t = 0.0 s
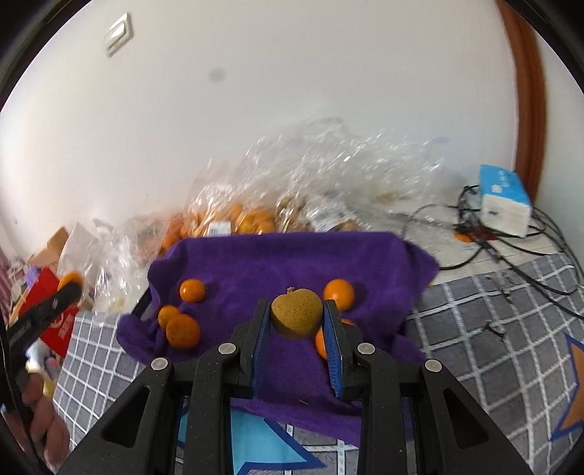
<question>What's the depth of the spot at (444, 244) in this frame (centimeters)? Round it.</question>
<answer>26 centimeters.</answer>
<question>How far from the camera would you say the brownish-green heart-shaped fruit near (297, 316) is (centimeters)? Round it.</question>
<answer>11 centimeters.</answer>
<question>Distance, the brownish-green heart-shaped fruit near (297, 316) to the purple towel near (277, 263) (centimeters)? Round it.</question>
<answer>19 centimeters.</answer>
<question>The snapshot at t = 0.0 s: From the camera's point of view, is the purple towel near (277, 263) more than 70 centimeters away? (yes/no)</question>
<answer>No.</answer>
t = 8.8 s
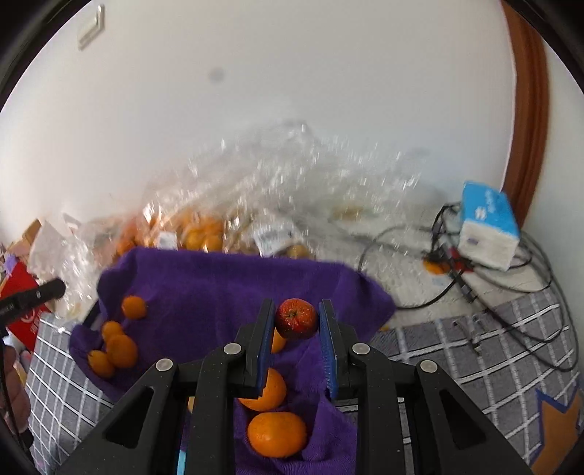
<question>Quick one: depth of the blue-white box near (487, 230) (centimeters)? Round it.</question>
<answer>20 centimeters.</answer>
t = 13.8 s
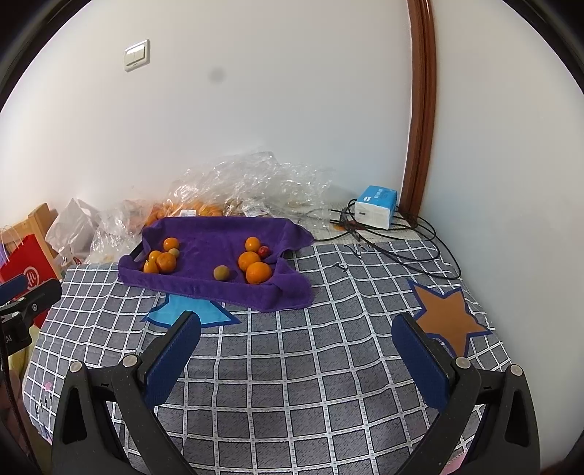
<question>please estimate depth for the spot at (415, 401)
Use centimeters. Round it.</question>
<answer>19 centimeters.</answer>
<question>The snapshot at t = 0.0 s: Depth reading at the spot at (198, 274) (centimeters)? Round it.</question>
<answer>32 centimeters.</answer>
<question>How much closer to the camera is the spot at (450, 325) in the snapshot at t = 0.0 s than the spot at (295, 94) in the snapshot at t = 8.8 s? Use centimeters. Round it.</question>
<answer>10 centimeters.</answer>
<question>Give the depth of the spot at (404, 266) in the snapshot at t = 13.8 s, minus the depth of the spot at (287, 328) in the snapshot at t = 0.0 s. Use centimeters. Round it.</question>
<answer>30 centimeters.</answer>
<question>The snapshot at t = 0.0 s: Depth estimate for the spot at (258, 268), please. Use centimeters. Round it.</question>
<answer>30 centimeters.</answer>
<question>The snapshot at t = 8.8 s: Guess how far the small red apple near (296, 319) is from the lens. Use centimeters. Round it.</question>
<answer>11 centimeters.</answer>
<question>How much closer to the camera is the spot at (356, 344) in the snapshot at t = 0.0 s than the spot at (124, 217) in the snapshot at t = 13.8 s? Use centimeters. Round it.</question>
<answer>38 centimeters.</answer>
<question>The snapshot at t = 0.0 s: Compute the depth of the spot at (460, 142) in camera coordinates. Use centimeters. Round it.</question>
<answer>31 centimeters.</answer>
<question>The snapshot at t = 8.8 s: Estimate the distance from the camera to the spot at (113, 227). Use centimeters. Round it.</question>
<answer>33 centimeters.</answer>
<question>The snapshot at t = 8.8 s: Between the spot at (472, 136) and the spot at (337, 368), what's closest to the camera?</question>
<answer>The spot at (337, 368).</answer>
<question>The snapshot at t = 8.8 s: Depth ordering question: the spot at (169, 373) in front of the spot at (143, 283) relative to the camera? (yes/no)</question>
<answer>Yes.</answer>
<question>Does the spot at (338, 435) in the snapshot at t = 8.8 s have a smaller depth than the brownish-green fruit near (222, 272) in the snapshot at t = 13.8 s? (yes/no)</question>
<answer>Yes.</answer>
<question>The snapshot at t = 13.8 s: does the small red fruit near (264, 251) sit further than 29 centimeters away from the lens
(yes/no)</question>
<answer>Yes.</answer>
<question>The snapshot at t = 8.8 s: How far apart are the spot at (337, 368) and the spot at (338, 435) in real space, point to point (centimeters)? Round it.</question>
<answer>9 centimeters.</answer>
